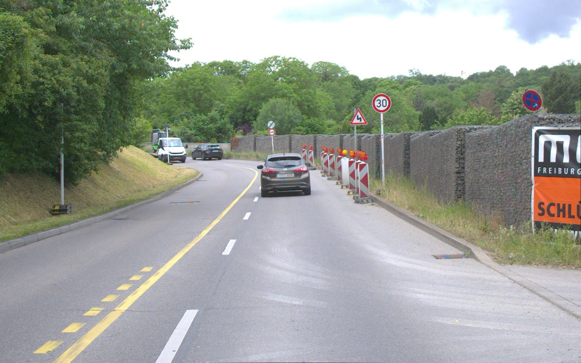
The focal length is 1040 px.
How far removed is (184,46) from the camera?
2981 cm

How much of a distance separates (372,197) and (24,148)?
402 inches

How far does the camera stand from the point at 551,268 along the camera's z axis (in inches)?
547

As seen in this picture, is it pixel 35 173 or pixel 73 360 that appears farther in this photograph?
pixel 35 173

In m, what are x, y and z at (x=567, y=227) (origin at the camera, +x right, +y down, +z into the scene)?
(4.03, 0.71, 14.96)

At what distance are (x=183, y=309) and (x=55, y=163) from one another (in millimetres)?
20676

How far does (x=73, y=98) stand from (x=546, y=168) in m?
15.1

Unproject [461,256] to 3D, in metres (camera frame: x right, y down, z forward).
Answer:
(2.58, 1.18, 15.53)

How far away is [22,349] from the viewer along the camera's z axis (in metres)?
8.49

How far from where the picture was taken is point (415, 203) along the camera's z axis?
82.4 ft

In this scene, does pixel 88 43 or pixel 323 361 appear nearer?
pixel 323 361

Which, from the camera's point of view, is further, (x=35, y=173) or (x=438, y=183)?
(x=35, y=173)

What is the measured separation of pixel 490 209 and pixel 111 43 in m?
14.9

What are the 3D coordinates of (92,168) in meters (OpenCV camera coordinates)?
(-6.27, -0.32, 33.17)

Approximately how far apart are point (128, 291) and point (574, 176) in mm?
6841

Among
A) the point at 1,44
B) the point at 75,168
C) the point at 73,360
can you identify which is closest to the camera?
the point at 73,360

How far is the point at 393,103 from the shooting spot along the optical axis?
32.1 meters

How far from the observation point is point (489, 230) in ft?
58.3

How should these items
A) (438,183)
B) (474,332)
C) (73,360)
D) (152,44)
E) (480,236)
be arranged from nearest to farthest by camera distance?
(73,360)
(474,332)
(480,236)
(438,183)
(152,44)

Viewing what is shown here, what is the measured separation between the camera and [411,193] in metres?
27.6

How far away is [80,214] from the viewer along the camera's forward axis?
27.3 metres

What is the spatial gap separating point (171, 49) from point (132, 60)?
1.21m

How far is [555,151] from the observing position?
1535 centimetres
